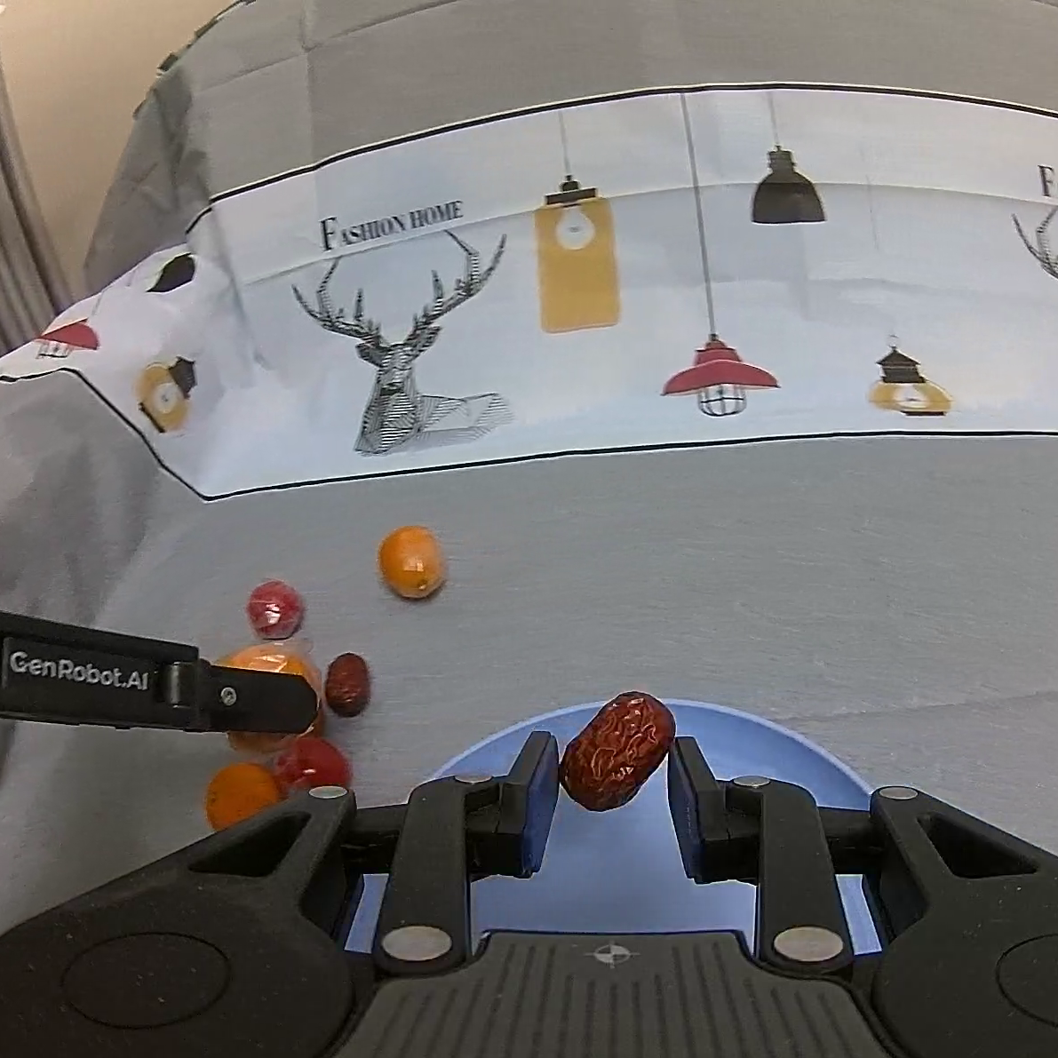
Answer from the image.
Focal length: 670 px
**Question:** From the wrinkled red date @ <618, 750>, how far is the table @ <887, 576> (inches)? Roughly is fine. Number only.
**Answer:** 9

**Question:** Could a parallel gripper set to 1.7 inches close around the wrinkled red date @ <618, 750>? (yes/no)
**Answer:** Yes

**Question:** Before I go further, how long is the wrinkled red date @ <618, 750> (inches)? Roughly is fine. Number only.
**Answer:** 1

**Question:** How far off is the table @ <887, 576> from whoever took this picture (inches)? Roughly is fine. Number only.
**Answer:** 12

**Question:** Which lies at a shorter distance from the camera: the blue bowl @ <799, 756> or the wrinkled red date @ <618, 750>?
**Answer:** wrinkled red date

